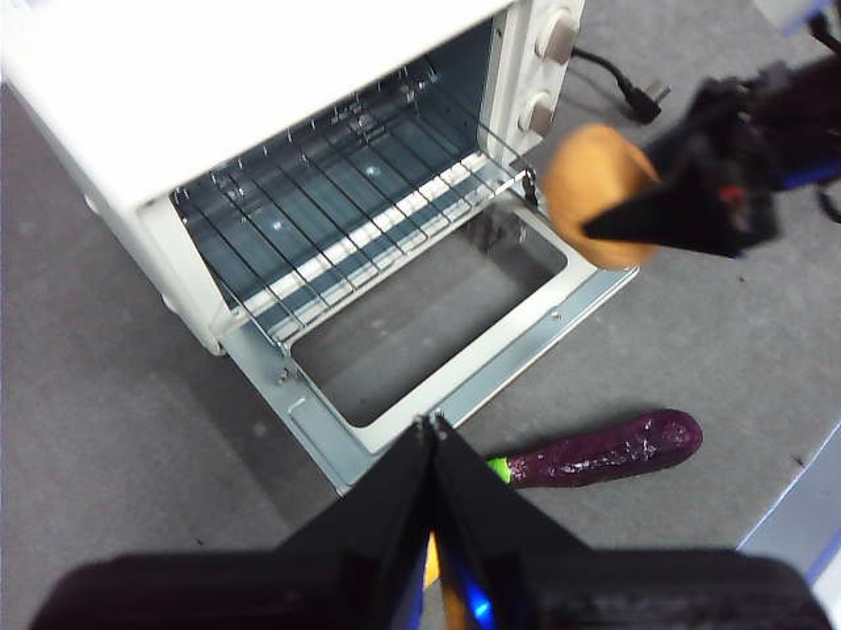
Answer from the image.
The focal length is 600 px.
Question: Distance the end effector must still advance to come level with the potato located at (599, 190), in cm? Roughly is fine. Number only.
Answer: 23

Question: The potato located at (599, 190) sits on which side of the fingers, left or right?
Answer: right

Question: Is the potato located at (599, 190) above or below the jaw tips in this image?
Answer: above

